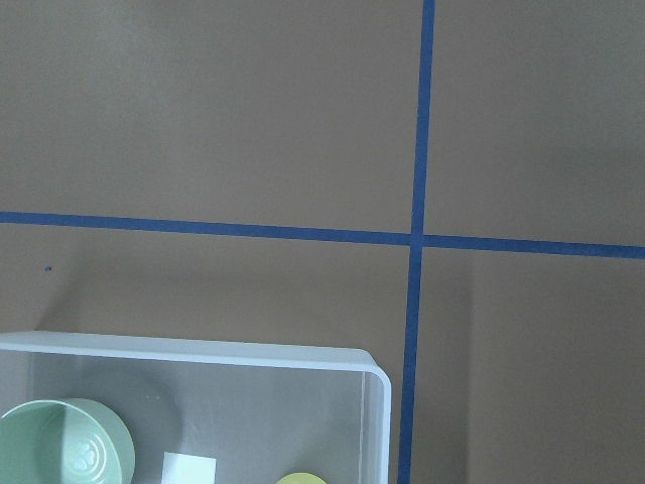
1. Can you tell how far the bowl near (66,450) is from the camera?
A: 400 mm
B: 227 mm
A
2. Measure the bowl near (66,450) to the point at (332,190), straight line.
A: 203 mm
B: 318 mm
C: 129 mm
B
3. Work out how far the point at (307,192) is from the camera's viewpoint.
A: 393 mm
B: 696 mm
A
